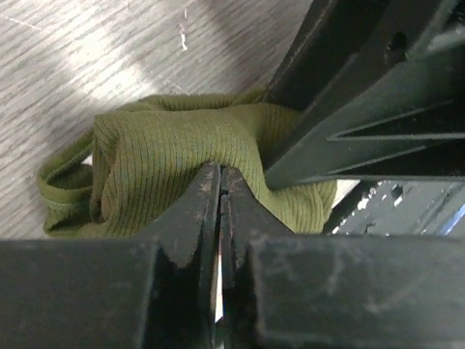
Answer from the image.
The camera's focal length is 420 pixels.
Should the TCP slide left or right to align with the ribbed green fabric @ x=149, y=143? Answer: Left.
Tell me the distance from the viewpoint to the ribbed green fabric @ x=149, y=143. Report lengths in centimetres. Answer: That's 13.4 cm.
